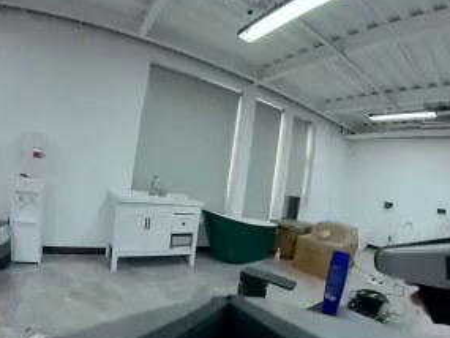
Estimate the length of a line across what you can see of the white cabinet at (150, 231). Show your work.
Real span ≈ 96.6 cm
Endpoints: (109, 231), (198, 231)
Apparent span = 198 - 109 = 89 px
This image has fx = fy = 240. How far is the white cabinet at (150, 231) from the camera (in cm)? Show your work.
Depth = focal length × real span / apparent span = 240 × 96.6 / 89 = 260.5 cm
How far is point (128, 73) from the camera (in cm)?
252.9
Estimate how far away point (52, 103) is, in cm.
208.3
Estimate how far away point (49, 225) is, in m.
2.163
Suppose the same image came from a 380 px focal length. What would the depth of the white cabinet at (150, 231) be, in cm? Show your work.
Depth = focal length × real span / apparent span = 380 × 96.6 / 89 = 412.4 cm
